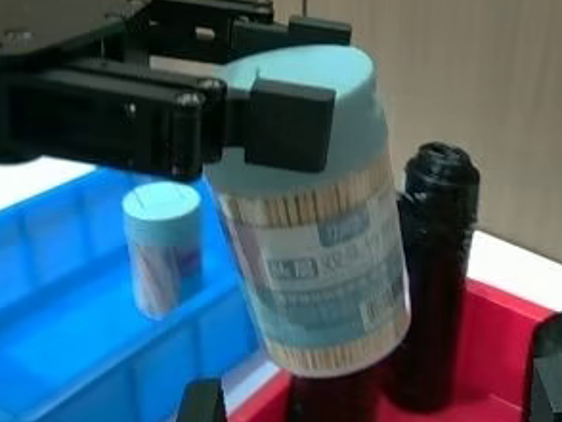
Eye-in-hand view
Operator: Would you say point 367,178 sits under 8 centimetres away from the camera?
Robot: no
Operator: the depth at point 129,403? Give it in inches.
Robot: 16.4 inches from the camera.
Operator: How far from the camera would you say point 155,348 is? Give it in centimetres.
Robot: 41.4 centimetres or so.
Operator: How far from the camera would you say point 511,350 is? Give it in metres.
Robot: Roughly 0.438 metres from the viewpoint.
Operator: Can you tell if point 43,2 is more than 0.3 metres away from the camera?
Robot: no
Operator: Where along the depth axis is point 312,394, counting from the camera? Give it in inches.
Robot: Somewhere near 13.8 inches.
